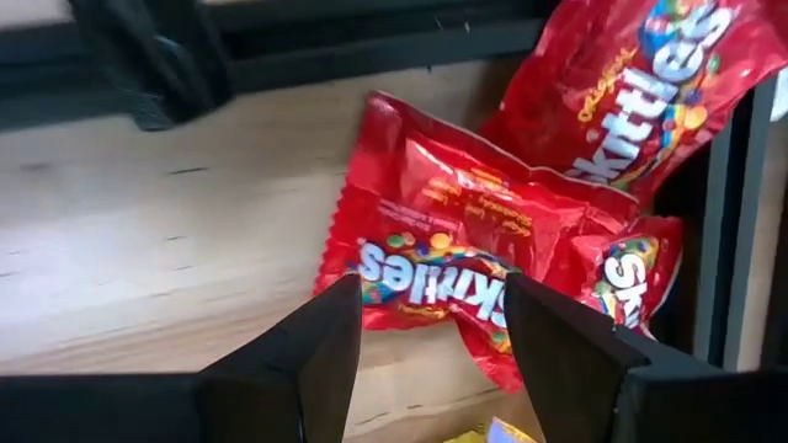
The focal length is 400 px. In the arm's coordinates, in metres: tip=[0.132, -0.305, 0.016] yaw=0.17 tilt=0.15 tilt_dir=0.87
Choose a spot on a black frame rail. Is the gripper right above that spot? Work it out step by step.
Black frame rail: at (727, 222)
Going straight down, the gripper lands at: (433, 275)
Error right in the picture ≈ 0.096 m
Error up in the picture ≈ 0.013 m
Picture right, in the arm's axes = (cos(yaw), sin(yaw)) = (cos(0.17), sin(0.17)) = (0.986, 0.169)
Picture up, in the arm's axes = (-sin(yaw), cos(yaw)) = (-0.169, 0.986)
Move = error right × picture right + error up × picture up = 0.096 × (0.986, 0.169) + 0.013 × (-0.169, 0.986) = (0.092, 0.029) m
Goal = tip + move = (0.132, -0.305) + (0.092, 0.029) = (0.224, -0.276) m
Distance to move = √(0.092² + 0.029²) = 0.096 m
Lined up (within 0.02 m)? 0.096 ≥ 0.02, so no
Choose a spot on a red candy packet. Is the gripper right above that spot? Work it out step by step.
Red candy packet: at (450, 266)
Going straight down, the gripper lands at: (433, 275)
Error right in the picture ≈ 0.005 m
Error up in the picture ≈ 0.002 m
Picture right, in the arm's axes = (cos(yaw), sin(yaw)) = (cos(0.17), sin(0.17)) = (0.986, 0.169)
Picture up, in the arm's axes = (-sin(yaw), cos(yaw)) = (-0.169, 0.986)
Move = error right × picture right + error up × picture up = 0.005 × (0.986, 0.169) + 0.002 × (-0.169, 0.986) = (0.005, 0.003) m
Goal = tip + move = (0.132, -0.305) + (0.005, 0.003) = (0.137, -0.302) m
Distance to move = √(0.005² + 0.003²) = 0.006 m
Lined up (within 0.02 m)? 0.006 < 0.02, so yes
